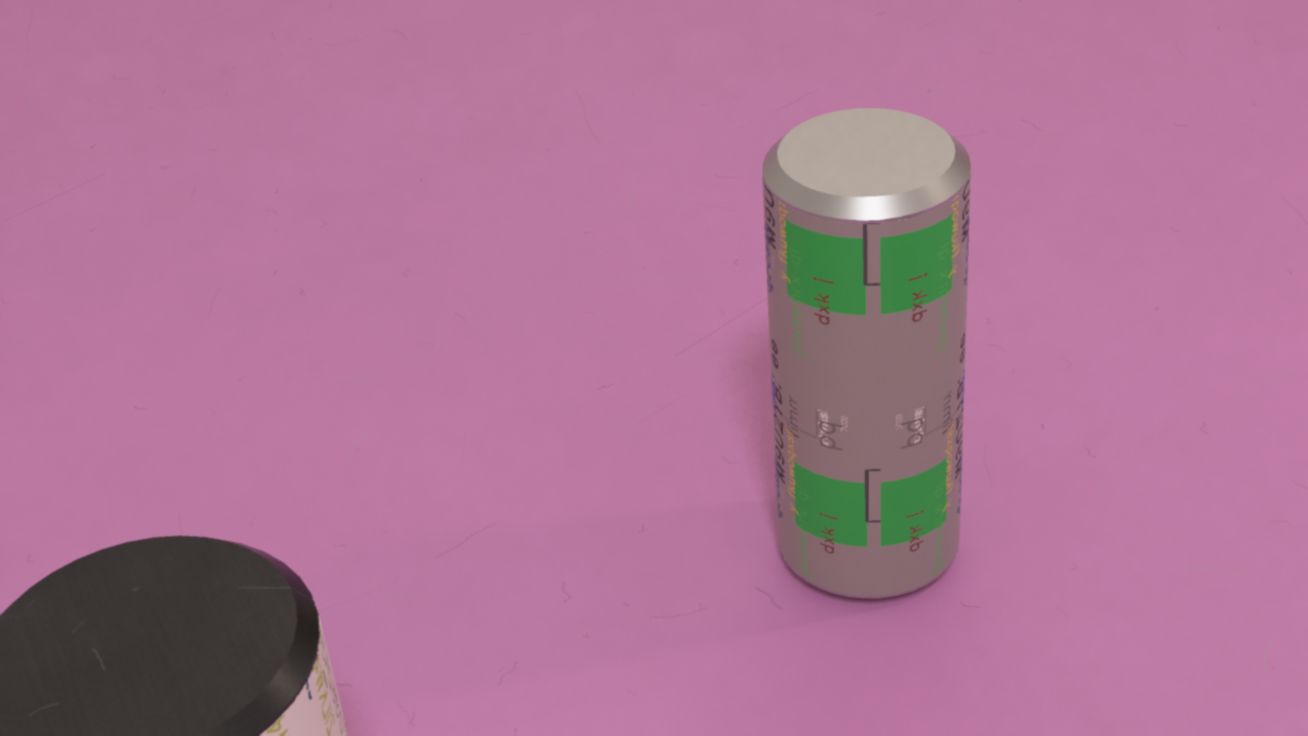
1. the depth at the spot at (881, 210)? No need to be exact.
Around 0.47 m.
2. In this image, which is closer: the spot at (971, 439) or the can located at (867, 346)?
It looks like the can located at (867, 346) is nearer.
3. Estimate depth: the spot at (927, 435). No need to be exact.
About 0.52 m from the camera.
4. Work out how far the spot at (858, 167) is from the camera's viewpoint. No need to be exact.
That's 0.49 m.
